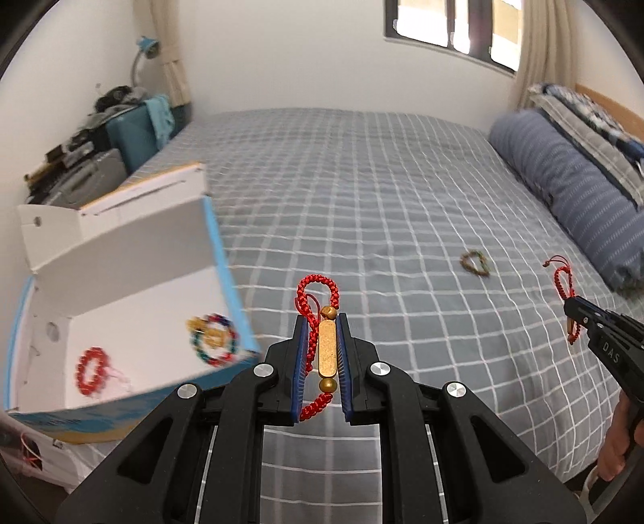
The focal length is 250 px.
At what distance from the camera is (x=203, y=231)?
30.9 centimetres

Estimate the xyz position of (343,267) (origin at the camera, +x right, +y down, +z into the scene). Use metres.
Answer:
(0.034, 0.004, 0.352)

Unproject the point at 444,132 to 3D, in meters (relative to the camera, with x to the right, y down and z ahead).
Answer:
(0.527, -0.563, 0.846)

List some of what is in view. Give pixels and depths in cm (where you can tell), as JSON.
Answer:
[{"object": "blue striped pillow", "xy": [571, 181]}, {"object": "brown bead bracelet", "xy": [474, 263]}, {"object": "open cardboard box", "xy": [218, 257], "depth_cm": 20.3}, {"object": "multicoloured bead bracelet", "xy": [213, 340]}, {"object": "bed", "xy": [362, 192], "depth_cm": 52.6}, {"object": "red bead bracelet", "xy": [91, 371]}]

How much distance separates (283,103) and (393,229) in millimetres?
935

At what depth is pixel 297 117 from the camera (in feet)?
2.97

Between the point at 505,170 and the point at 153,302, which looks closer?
the point at 153,302

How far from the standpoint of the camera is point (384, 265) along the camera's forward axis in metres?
0.36

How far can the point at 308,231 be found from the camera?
415 millimetres

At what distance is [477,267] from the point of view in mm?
346

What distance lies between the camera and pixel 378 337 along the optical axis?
0.27 m

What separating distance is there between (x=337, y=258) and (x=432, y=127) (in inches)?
34.59

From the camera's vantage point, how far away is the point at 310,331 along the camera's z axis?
114 millimetres

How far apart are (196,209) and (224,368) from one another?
0.728 ft

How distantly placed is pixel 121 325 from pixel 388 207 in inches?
20.39

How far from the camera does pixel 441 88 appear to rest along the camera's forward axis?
82.7 cm

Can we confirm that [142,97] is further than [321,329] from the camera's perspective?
Yes

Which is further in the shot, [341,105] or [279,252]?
[341,105]
